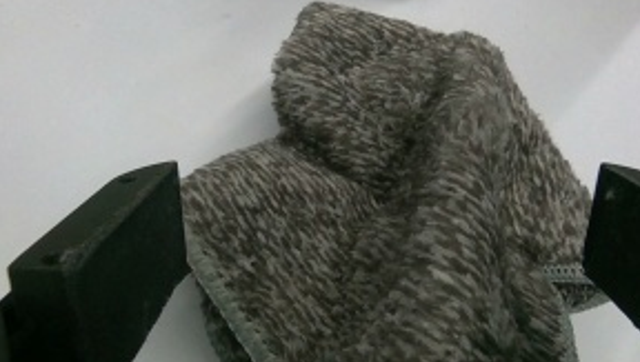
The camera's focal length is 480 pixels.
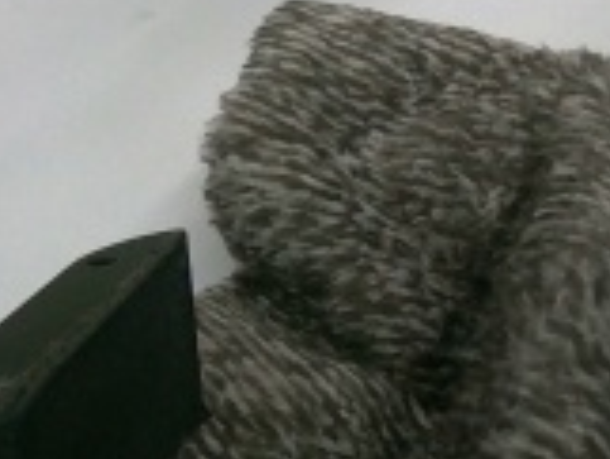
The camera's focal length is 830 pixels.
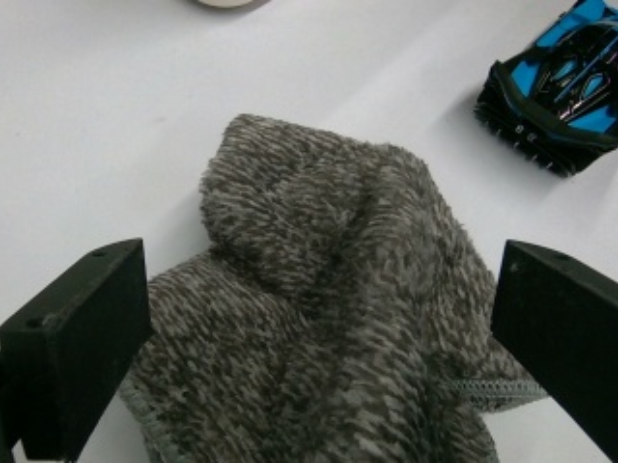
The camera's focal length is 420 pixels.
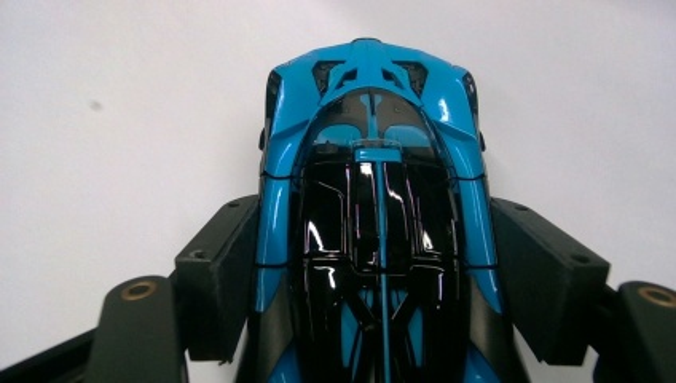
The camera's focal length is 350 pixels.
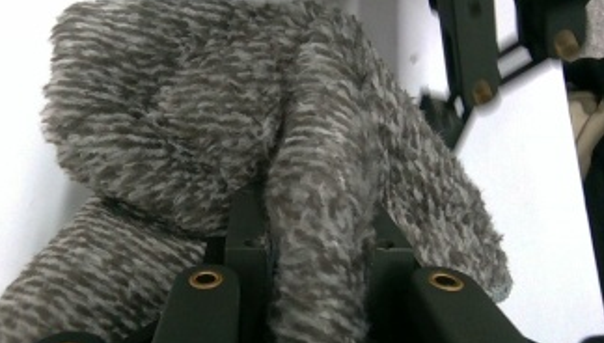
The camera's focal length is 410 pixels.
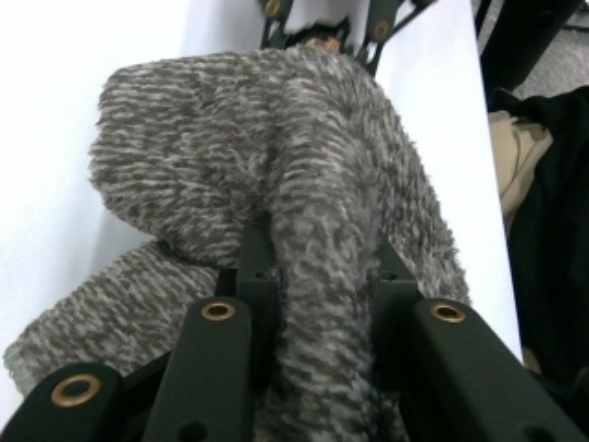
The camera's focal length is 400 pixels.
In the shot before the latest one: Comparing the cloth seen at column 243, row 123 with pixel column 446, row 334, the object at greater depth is the cloth seen at column 243, row 123.
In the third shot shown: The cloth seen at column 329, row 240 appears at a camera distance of 14.0 cm.
